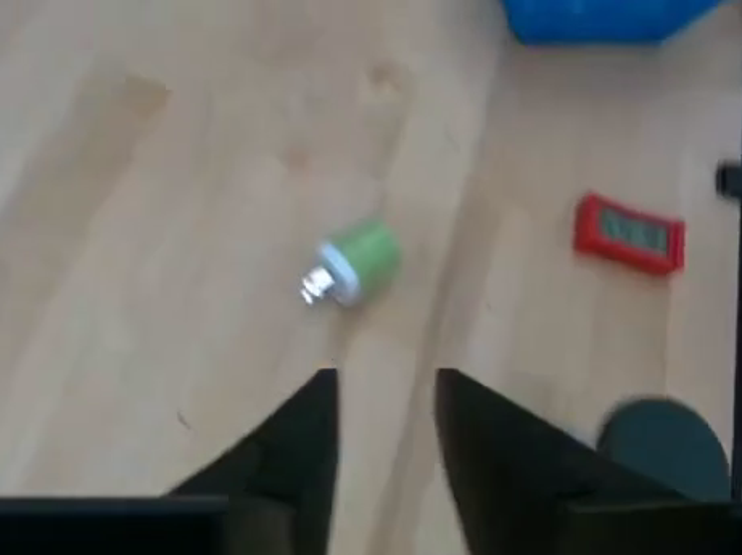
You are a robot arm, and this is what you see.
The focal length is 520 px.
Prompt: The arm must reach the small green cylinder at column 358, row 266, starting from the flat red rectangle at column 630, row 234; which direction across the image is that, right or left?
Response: left

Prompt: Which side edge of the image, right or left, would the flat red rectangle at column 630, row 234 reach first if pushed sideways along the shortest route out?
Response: right

